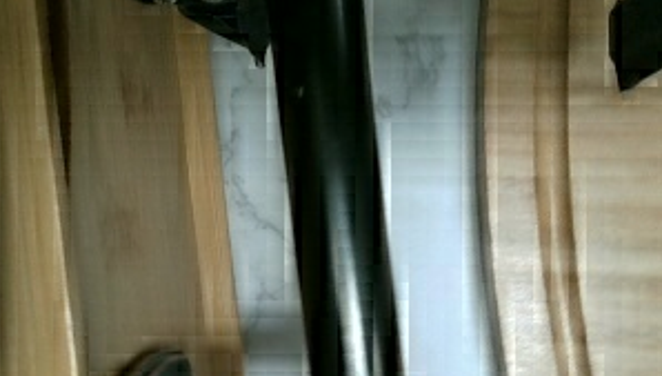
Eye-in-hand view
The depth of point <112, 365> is 136 millimetres.
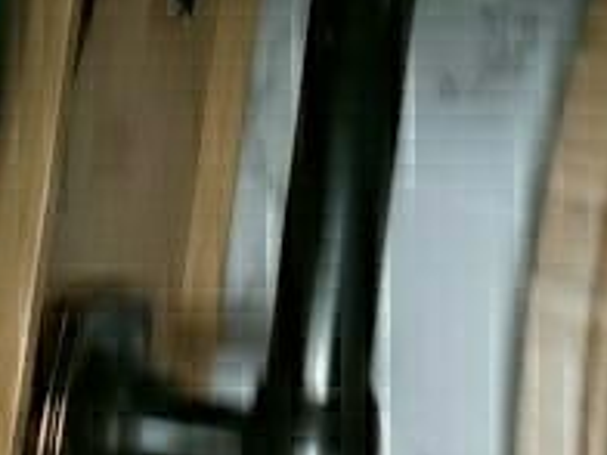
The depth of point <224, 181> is 270 millimetres.
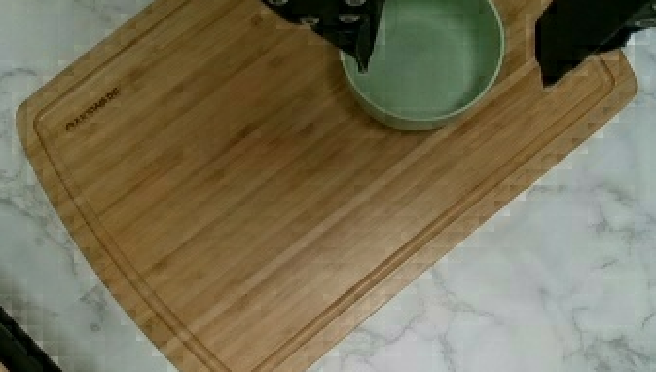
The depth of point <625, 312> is 450 millimetres.
